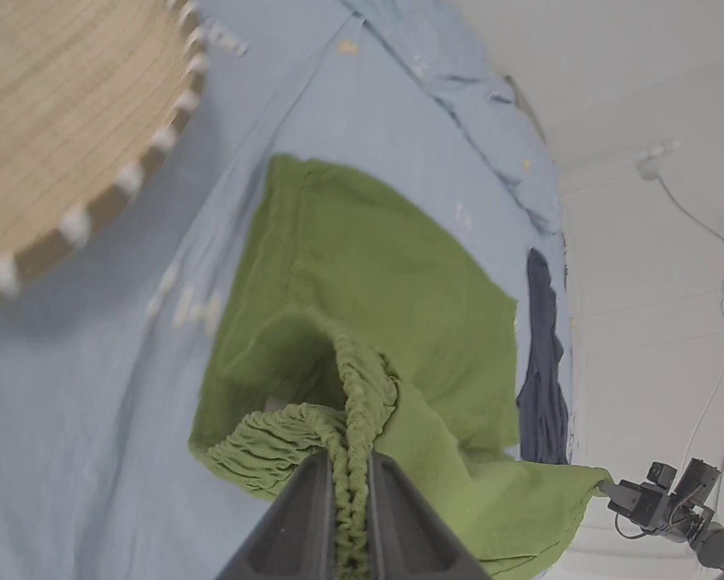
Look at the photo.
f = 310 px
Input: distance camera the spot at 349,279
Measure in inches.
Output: 10
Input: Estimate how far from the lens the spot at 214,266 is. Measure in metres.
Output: 0.19
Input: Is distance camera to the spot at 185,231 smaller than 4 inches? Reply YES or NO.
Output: NO
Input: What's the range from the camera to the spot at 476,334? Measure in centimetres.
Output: 40
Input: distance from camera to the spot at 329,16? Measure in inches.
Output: 14
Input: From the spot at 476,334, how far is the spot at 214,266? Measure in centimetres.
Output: 33
